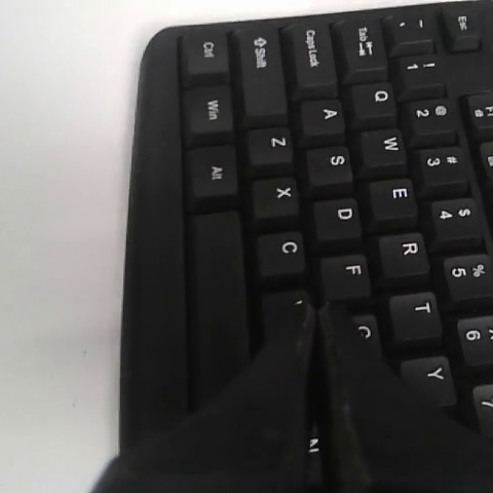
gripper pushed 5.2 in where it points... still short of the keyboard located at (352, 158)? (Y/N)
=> N
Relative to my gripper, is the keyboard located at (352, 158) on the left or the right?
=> right
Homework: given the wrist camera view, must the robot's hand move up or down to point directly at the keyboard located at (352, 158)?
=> up
